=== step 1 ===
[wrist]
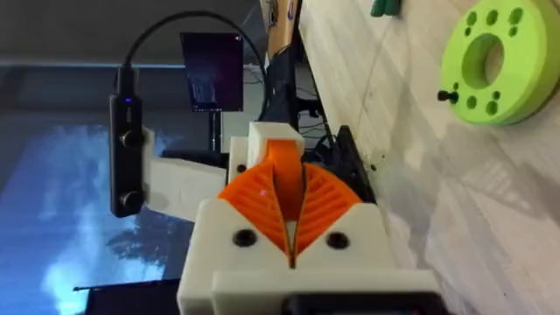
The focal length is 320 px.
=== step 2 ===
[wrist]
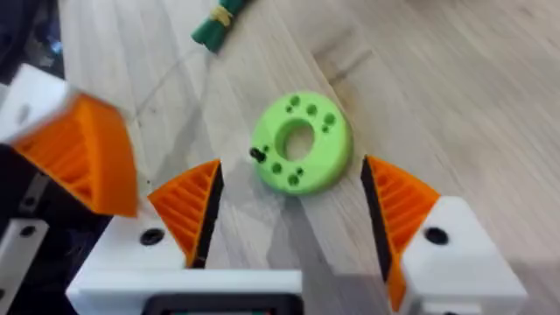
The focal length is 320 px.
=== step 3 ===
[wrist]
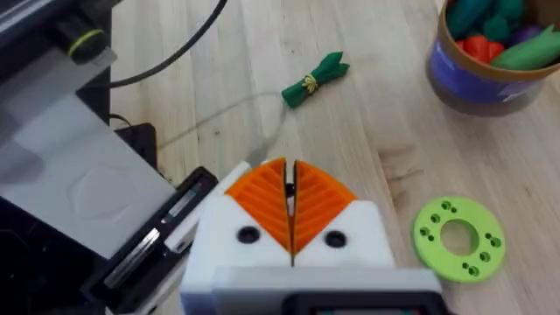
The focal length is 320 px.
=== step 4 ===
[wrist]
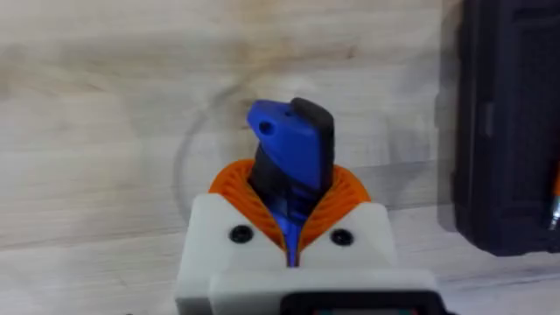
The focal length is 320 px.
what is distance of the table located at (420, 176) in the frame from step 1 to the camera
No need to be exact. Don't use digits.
one foot
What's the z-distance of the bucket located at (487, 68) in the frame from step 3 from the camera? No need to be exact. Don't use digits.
one foot
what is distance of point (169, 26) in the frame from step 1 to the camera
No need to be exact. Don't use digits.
nine feet
